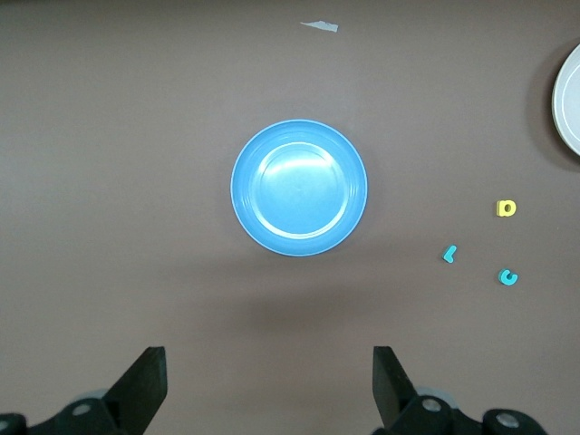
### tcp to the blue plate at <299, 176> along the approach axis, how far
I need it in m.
Roughly 0.369 m

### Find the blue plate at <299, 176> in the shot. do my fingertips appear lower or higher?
Lower

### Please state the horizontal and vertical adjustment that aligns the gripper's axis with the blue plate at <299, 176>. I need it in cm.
Right 2.0 cm; up 9.7 cm

